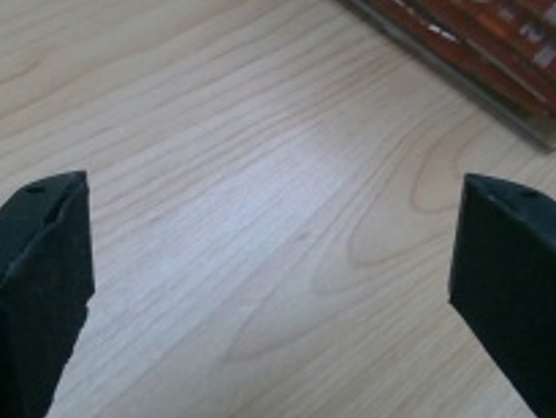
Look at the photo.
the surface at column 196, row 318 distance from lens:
158 millimetres
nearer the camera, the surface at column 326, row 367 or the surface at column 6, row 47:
the surface at column 326, row 367
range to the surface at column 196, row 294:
162 millimetres
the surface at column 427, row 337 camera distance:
164 millimetres
